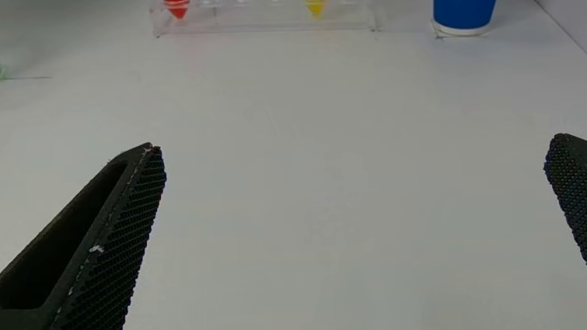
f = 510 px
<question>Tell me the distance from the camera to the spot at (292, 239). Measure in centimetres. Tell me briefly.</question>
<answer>About 29.8 cm.</answer>
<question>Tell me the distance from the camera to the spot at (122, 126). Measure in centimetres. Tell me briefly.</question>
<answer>About 40.8 cm.</answer>
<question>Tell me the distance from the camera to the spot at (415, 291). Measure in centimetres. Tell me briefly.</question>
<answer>About 26.2 cm.</answer>
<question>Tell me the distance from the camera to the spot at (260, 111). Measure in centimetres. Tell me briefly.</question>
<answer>About 41.5 cm.</answer>
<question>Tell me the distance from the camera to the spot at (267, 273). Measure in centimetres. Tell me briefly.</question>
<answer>About 27.8 cm.</answer>
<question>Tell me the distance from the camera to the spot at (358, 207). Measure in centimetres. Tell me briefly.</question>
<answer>About 31.7 cm.</answer>
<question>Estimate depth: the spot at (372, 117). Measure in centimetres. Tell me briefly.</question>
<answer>Close to 40.0 cm.</answer>
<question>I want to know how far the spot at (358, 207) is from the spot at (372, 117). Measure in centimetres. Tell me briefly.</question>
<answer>10.7 cm</answer>
